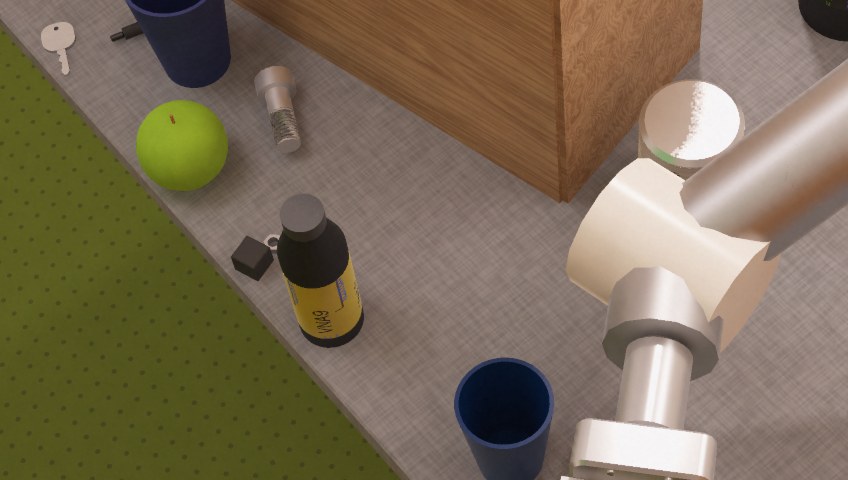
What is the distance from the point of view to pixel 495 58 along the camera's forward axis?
1327mm

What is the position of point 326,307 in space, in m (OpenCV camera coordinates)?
(-0.069, 0.048, 1.339)

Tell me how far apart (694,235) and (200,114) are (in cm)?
43.1

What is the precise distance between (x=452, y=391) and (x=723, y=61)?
34.9 centimetres

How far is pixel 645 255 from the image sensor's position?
46.67 inches

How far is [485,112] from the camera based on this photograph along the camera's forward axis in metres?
1.40

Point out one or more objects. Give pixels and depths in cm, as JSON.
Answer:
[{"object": "plug", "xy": [127, 32], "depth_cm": 154.0}, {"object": "bolt", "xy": [279, 105], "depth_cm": 147.3}]

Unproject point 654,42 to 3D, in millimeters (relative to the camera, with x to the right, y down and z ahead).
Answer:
(170, -146, 1403)

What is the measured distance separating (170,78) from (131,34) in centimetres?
5.4

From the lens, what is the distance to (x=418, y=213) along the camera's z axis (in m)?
1.44

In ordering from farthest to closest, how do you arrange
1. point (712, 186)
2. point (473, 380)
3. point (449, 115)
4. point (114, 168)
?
point (114, 168)
point (449, 115)
point (473, 380)
point (712, 186)

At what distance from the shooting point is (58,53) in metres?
1.54

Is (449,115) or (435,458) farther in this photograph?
(449,115)

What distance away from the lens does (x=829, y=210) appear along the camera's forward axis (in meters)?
1.18

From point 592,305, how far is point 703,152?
0.15 m

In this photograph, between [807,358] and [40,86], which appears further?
[40,86]

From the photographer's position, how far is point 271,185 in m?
1.47

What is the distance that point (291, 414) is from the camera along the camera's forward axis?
7.878 ft
